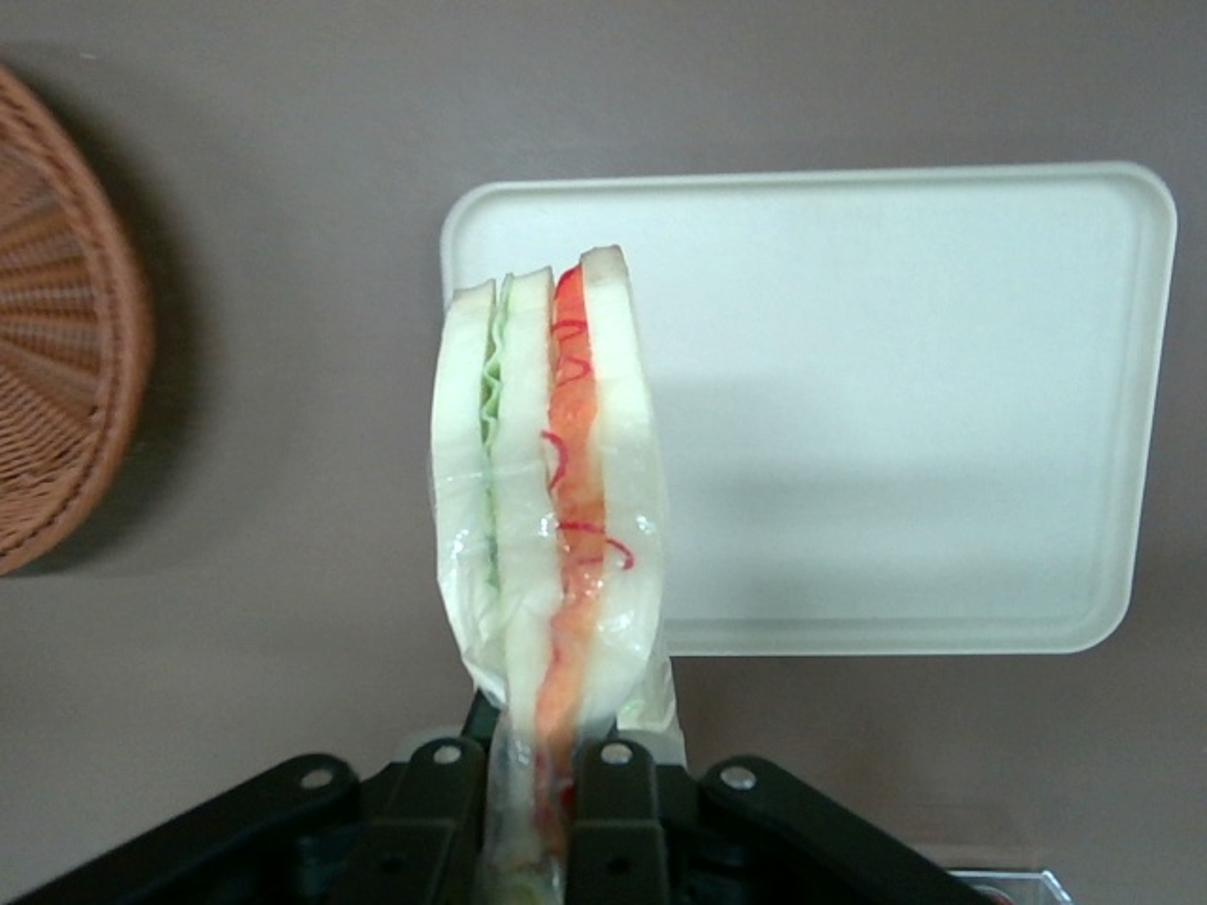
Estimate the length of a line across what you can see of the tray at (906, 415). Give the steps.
Actual size ≈ 27.2 cm
Opposite edges: (808, 173), (813, 654)
Size in the image = √((813 - 808)² + (654 - 173)²) = 481 px
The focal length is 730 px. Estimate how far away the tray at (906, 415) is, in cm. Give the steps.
Depth = focal length × actual size / size in the image = 730 × 27.2 / 481 = 41.3 cm
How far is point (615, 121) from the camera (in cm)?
38.3
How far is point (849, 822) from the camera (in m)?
0.099
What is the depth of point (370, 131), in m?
0.389
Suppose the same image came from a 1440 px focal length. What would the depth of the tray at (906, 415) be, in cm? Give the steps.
Depth = focal length × actual size / size in the image = 1440 × 27.2 / 481 = 81.4 cm
